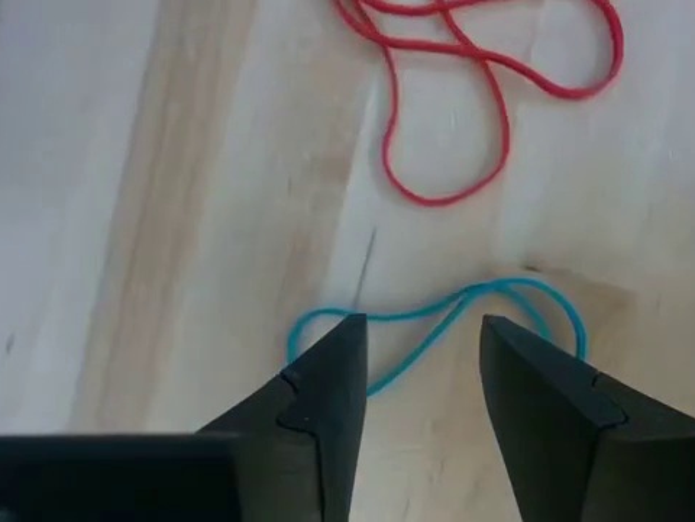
[request] i need the depth for pixel (x=319, y=70)
Answer in mm. No need to be exact.
[reply] 150 mm
[request] Estimate depth: pixel (x=369, y=158). Answer in mm. No need to be exact.
[reply] 145 mm
[request] Depth to pixel (x=220, y=52), please. Answer in mm. No need to be exact.
[reply] 157 mm
